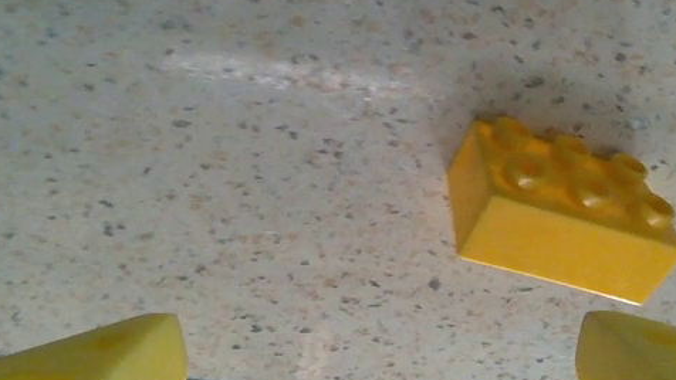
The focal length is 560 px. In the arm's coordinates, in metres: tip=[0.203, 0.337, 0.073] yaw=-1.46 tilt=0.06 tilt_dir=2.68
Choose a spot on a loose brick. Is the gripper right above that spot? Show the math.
Loose brick: at (563, 207)
Going straight down, the gripper lands at: (386, 150)
Gap right in the picture ≈ 0.038 m
Gap up in the picture ≈ 0.004 m
Picture right, in the arm's axes = (cos(yaw), sin(yaw)) = (cos(-1.46), sin(-1.46)) = (0.111, -0.994)
Picture up, in the arm's axes = (-sin(yaw), cos(yaw)) = (0.994, 0.111)
Move = gap right × picture right + gap up × picture up = 0.038 × (0.111, -0.994) + 0.004 × (0.994, 0.111) = (0.008, -0.037) m
Goal = tip + move = (0.203, 0.337) + (0.008, -0.037) = (0.211, 0.300) m
Distance to move = √(0.008² + (-0.037)²) = 0.038 m
Lined up (within 0.02 m)? 0.038 ≥ 0.02, so no
